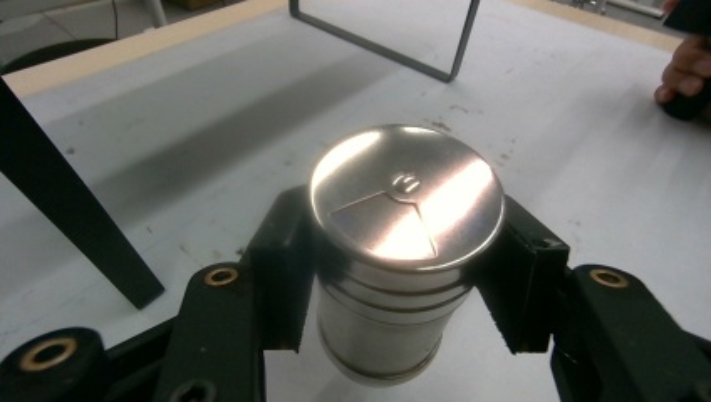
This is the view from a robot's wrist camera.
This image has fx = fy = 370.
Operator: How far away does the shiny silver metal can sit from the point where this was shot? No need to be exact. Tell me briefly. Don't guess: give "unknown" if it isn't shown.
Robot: About 6 centimetres.
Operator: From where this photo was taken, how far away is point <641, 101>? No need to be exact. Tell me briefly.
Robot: Looks like 34 centimetres.
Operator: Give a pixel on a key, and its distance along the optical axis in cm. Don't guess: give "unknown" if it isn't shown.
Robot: unknown
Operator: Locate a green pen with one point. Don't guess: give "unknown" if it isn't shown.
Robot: unknown
